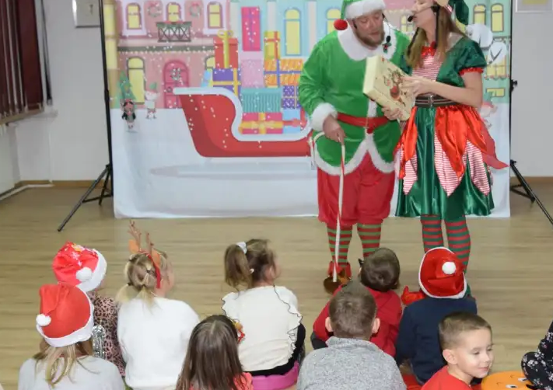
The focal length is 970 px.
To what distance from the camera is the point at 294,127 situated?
7.03m

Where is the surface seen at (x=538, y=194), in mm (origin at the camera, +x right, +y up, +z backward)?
(2058, 4, -7515)

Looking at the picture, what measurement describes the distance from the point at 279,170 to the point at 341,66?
229cm

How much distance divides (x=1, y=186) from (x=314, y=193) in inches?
106

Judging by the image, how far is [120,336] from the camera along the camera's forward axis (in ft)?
11.9

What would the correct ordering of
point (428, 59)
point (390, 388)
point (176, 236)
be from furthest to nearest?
1. point (176, 236)
2. point (428, 59)
3. point (390, 388)

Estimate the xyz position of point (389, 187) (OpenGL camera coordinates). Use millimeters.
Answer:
(589, 38, -5035)

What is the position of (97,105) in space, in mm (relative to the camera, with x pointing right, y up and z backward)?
(-1486, 745, -8211)

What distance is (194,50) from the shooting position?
7.05 meters

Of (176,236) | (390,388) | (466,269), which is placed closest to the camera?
(390,388)

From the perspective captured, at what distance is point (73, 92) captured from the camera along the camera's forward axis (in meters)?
8.26

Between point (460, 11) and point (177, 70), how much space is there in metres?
3.03

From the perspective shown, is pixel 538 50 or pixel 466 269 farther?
pixel 538 50

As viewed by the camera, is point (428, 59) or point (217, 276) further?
point (217, 276)

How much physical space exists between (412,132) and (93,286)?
6.09 feet

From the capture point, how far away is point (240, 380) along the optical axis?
298 cm

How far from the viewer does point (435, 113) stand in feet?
15.1

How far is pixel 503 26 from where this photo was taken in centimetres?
668

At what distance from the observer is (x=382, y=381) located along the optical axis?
288 centimetres

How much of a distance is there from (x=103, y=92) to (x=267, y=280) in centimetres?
471

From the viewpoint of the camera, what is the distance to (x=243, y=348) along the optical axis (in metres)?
3.76

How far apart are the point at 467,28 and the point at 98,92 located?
171 inches

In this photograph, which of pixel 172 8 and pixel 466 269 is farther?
pixel 172 8
